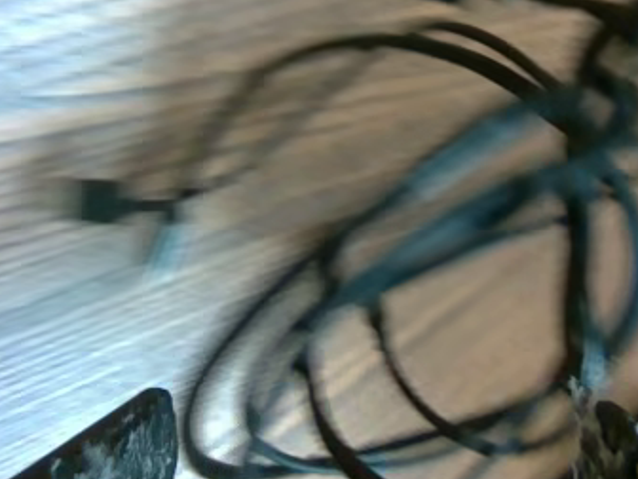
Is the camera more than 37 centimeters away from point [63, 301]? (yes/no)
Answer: No.
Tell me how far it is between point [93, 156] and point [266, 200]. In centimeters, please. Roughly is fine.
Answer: 8 centimeters.
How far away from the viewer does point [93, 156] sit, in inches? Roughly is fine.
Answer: 10 inches.
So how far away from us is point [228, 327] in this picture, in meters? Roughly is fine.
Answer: 0.29 meters.
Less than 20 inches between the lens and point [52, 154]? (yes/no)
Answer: Yes.
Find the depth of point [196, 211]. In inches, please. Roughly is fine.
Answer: 11 inches.
